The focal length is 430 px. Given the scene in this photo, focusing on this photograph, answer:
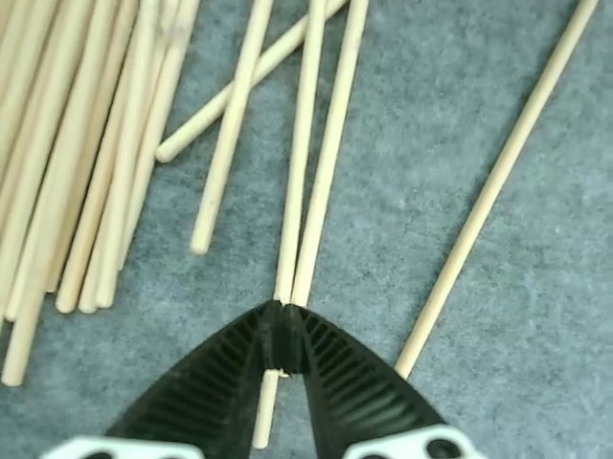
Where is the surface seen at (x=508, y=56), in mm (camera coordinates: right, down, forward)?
(68, -63, 157)

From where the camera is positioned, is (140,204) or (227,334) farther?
(140,204)

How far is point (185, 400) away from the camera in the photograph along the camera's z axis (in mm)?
86

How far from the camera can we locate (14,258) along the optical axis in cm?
14.2

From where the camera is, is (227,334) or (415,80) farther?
(415,80)

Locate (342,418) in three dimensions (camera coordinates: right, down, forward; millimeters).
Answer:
(5, 37, 85)

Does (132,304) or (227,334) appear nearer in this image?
(227,334)

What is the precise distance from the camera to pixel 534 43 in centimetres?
15.7

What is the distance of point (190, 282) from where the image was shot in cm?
15.2

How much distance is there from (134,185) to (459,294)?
4.76 inches

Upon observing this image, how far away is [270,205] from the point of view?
0.15m

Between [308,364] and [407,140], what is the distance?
9.0 centimetres

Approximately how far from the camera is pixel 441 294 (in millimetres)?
156

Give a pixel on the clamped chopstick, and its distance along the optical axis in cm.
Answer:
(292, 192), 15.0 cm

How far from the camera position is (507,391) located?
163 millimetres

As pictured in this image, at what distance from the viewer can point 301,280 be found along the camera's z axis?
0.15 meters

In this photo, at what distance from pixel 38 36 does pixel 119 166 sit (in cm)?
5.0

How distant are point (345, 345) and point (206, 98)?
9.8 centimetres
